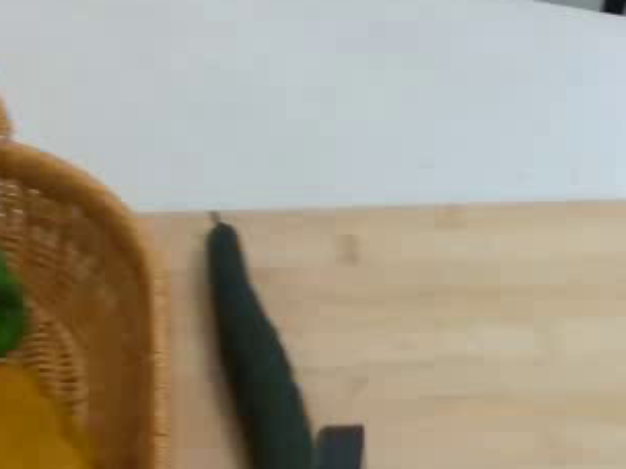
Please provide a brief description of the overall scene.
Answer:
A long dark green cucumber lies on a light wooden surface, with a plain white area beyond it. To the left is a partly visible woven basket containing a green item and a yellow-orange item. A small dark object, possibly part of the gripper, is visible at the bottom edge.
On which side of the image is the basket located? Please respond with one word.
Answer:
Left
depth from camera for the spot at pixel [266, 177]
Answer:
Around 0.794 metres.
How far back from the lens is the board at [499, 420]?
Answer:
Around 0.656 metres.
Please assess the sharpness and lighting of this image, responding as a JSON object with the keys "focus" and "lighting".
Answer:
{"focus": "blurry", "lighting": "bright"}
Where along the depth axis is the basket at [114, 356], counting from the camera?
Answer:
Around 0.655 metres.
